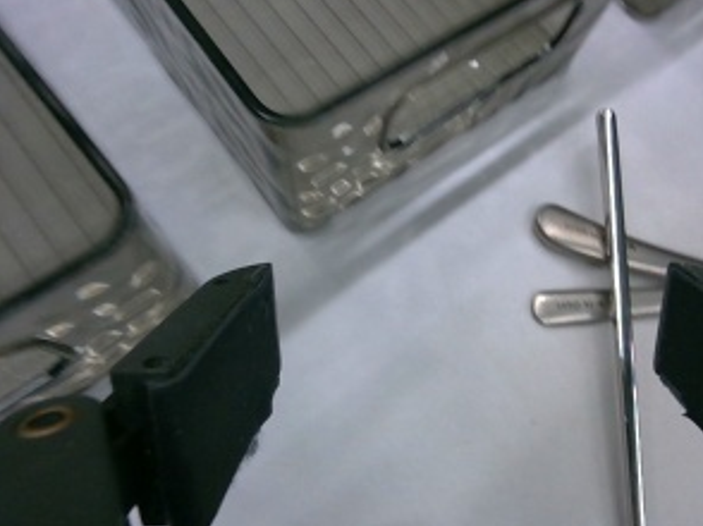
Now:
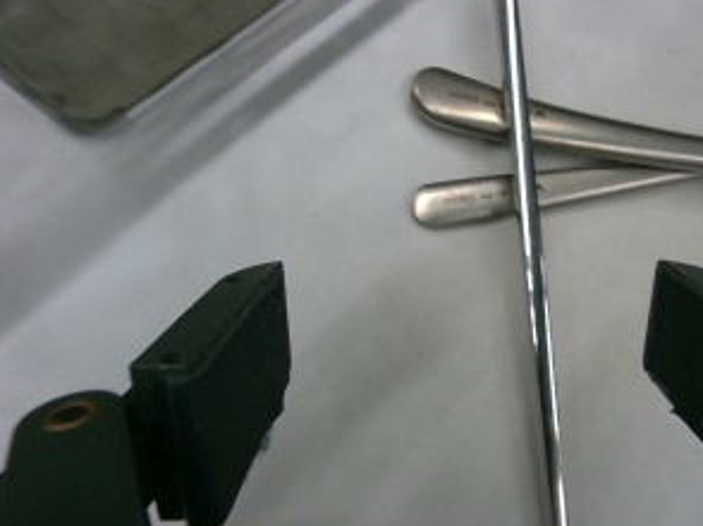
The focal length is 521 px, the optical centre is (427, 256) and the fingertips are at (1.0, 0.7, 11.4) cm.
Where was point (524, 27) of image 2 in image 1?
[623, 176]
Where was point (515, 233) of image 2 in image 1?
[610, 334]
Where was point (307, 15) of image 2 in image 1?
[459, 156]
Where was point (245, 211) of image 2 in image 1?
[409, 300]
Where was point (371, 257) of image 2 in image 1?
[500, 343]
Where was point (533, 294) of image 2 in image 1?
[623, 382]
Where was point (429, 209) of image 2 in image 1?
[545, 309]
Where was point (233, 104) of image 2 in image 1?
[404, 218]
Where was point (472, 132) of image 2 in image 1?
[578, 255]
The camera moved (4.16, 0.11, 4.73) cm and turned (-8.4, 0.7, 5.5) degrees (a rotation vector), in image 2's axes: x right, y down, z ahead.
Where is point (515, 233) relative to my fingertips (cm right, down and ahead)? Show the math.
In image 1: (610, 334)
Lens distortion: small
With the camera's turn undone = (610, 334) rotated by (8.4, -0.7, -5.5) degrees = (604, 240)
Shift in x = 604 − 515 = 89 px
Pixels from centre = 604 − 427 = 177 px
Depth = (focal length × move right − pixels from centre × move ahead) ÷ shift = (521 × 4.16 − 177 × 4.73) ÷ 89 = (2167.36 − 837.21) ÷ 89 = 1330.15 ÷ 89 = 14.9 cm
Right of the camera = (x − centre x) × depth ÷ focal length = (515 − 427) × 14.9 ÷ 521 = 2.5 cm
Down from the camera = (y − centre y) × depth ÷ focal length = (233 − 256) × 14.9 ÷ 521 = -0.7 cm
From the fingertips = (right, down, depth) − fingertips = (2.5, -0.7, 14.9) − (1.0, 0.7, 11.4) = (1.5, -1.4, 3.5) cm
Between the fingers? no
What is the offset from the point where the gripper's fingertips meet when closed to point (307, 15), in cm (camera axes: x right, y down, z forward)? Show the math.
In image 1: (459, 156)
Lens distortion: small
With the camera's turn undone = (459, 156) rotated by (8.4, -0.7, -5.5) degrees = (440, 72)
Shift in x = 440 − 307 = 133 px
Pixels from centre = 440 − 427 = 13 px
Depth = (focal length × move right − pixels from centre × move ahead) ÷ shift = (521 × 4.16 − 13 × 4.73) ÷ 133 = (2167.36 − 61.49) ÷ 133 = 2105.87 ÷ 133 = 15.8 cm
Right of the camera = (x − centre x) × depth ÷ focal length = (307 − 427) × 15.8 ÷ 521 = -3.6 cm
Down from the camera = (y − centre y) × depth ÷ focal length = (15 − 256) × 15.8 ÷ 521 = -7.3 cm
From the fingertips = (right, down, depth) − fingertips = (-3.6, -7.3, 15.8) − (1.0, 0.7, 11.4) = (-4.6, -8.0, 4.4) cm
Between the fingers? no
